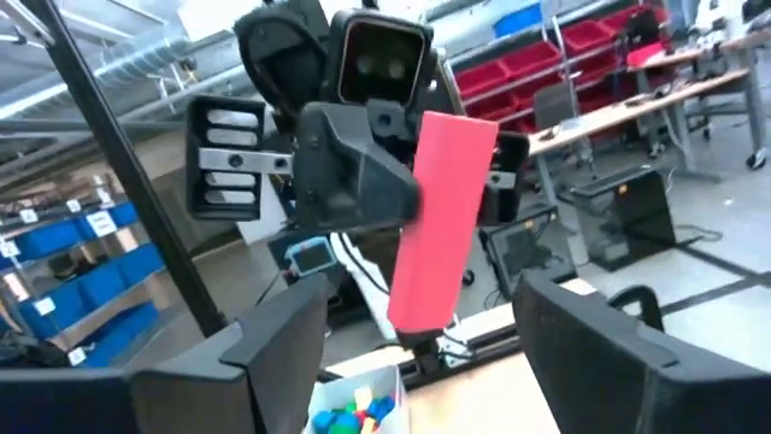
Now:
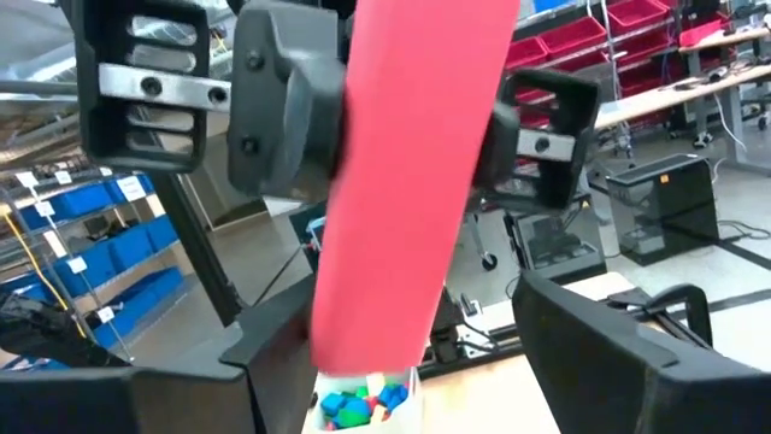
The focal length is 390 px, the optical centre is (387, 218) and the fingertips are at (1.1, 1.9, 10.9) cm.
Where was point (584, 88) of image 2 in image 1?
[516, 140]
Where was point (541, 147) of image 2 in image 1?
[495, 180]
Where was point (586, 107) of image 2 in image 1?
[518, 153]
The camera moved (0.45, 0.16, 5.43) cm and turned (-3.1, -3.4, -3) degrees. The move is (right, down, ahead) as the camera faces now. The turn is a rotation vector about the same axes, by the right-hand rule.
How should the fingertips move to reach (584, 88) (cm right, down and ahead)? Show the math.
Match in image 1: (516, 140)
Lens distortion: small
Corrected for the turn = (516, 140) rotated by (3.1, 3.4, 3) degrees = (549, 124)
Disparity in y = 124 − 88 = 36 px
Pixels from centre = 124 − 218 = -94 px
Depth = (focal length × move down − pixels from centre × move ahead) ÷ disparity = (390 × 0.16 − (-94) × 5.43) ÷ 36 = (62.4 − (-510.42)) ÷ 36 = 572.82 ÷ 36 = 15.9 cm
Right of the camera = (x − centre x) × depth ÷ focal length = (584 − 387) × 15.9 ÷ 390 = 8.0 cm
Down from the camera = (y − centre y) × depth ÷ focal length = (88 − 218) × 15.9 ÷ 390 = -5.3 cm
Offset = (right, down, depth) − fingertips = (8.0, -5.3, 15.9) − (1.1, 1.9, 10.9) = (6.9, -7.2, 5.0) cm
Between the fingers? no
